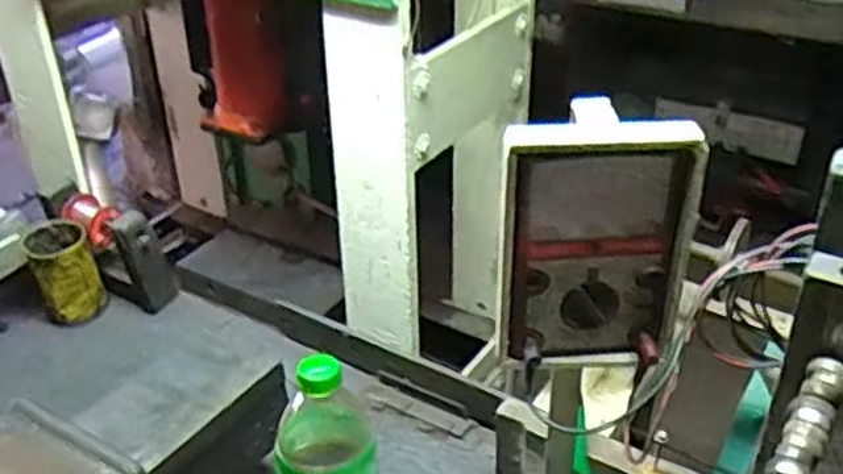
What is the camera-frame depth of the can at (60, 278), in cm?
108.9
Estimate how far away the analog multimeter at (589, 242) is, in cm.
56.9
